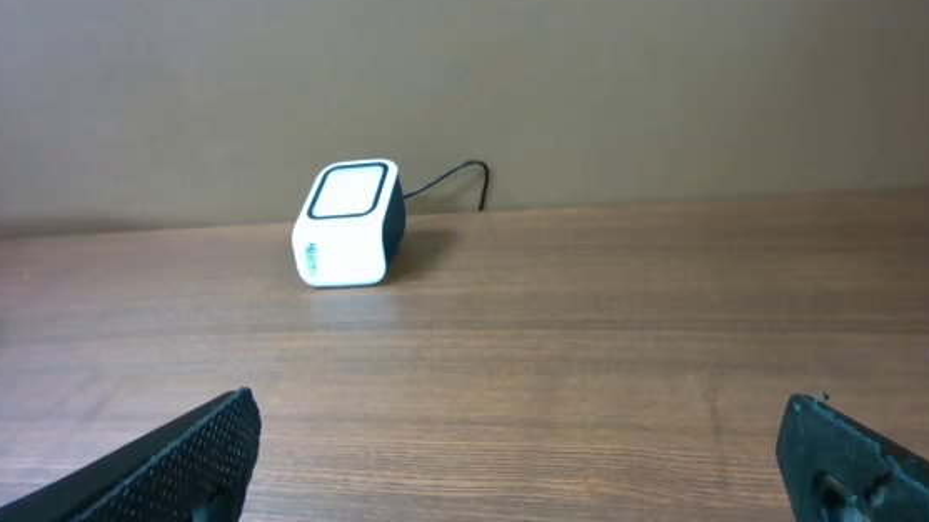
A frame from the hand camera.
If I wanted my jaws lined up with the white box-shaped scanner, how far would I slide sideways? In centimeters, please. Answer in JSON. Count left as positive.
=> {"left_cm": 15.9}
From the tips of the fingers, how far forward along the approach axis is the white box-shaped scanner? In centimeters, please. Answer in JSON.
=> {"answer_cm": 37.2}
